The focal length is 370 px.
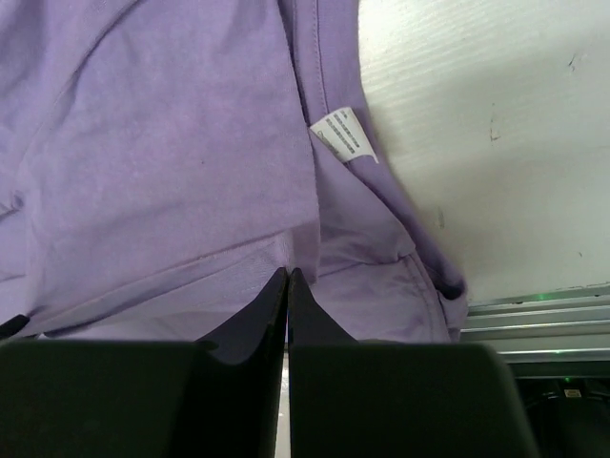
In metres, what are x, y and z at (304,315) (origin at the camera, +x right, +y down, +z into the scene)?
(0.000, 0.021, 0.096)

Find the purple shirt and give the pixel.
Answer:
[162,144]

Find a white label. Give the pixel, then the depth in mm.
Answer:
[343, 138], 163 mm

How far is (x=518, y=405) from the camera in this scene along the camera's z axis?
0.031 meters

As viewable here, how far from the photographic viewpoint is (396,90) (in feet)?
0.505

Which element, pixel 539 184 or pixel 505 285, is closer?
pixel 539 184

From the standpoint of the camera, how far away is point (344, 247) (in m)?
0.194

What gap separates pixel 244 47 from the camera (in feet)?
0.515

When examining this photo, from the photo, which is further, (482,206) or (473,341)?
(473,341)

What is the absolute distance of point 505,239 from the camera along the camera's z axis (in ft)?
0.582

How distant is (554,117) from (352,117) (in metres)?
0.078

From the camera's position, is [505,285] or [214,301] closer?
[505,285]

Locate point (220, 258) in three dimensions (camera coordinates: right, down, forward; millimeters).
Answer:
(-46, 13, 204)

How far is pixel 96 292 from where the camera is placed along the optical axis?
0.228 m

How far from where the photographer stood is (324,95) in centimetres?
15.9

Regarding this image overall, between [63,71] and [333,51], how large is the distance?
0.443 feet

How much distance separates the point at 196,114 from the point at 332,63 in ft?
0.223

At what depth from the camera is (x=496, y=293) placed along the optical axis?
0.644 ft

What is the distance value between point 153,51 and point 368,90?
0.322 feet
